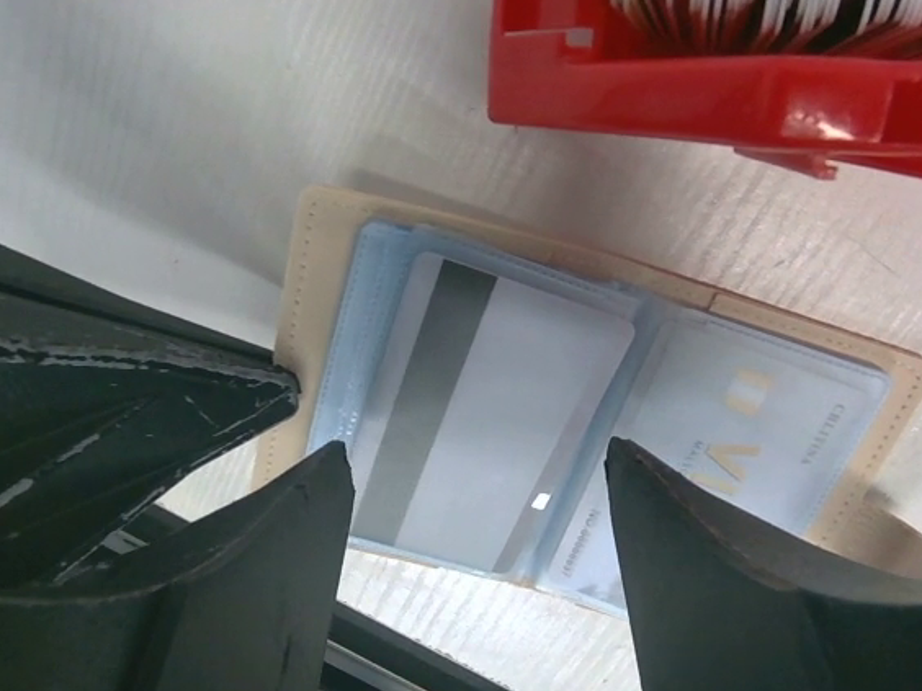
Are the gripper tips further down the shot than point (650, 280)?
yes

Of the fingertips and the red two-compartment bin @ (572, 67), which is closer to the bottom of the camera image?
the fingertips

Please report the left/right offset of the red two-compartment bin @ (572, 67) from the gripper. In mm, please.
15mm to the right

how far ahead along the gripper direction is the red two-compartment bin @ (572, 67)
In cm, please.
2.0cm

